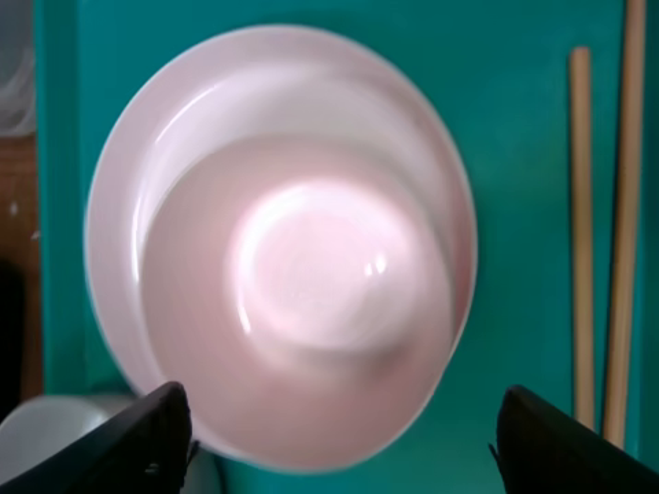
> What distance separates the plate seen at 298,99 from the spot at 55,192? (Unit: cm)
15.2 centimetres
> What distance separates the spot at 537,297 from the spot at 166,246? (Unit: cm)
16.5 centimetres
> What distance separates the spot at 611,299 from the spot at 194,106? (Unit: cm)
19.5 centimetres
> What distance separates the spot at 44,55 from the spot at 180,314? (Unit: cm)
16.4 centimetres
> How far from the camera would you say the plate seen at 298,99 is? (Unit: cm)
19.3 centimetres
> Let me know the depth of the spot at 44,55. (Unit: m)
0.243 metres
